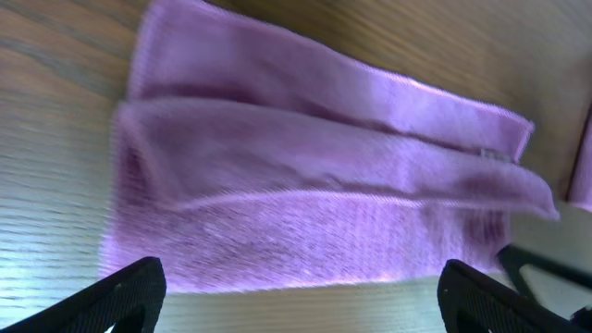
Is the separation between the surface at (476, 56) and the camera under 6 inches?
A: Yes
B: No
B
closest to cam between the surface at (277, 77) and the surface at (387, 17)?
A: the surface at (277, 77)
B: the surface at (387, 17)
A
Can you see whether the surface at (560, 31) or the surface at (121, 247) is farther from the camera?
A: the surface at (560, 31)
B: the surface at (121, 247)
A
The surface at (492, 294) is how far from the camera?
A: 2.8 inches
B: 4.6 inches
C: 1.7 inches
A
distance camera the surface at (90, 224)
A: 2.8 inches
B: 5.4 inches
B
Using depth, how far is the surface at (560, 31) from the surface at (476, 56)?
A: 17.6 inches
B: 9.7 inches
C: 5.4 inches
C
Tell me how far it is between the surface at (121, 247) and the surface at (90, 224). Use inches.
0.7 inches
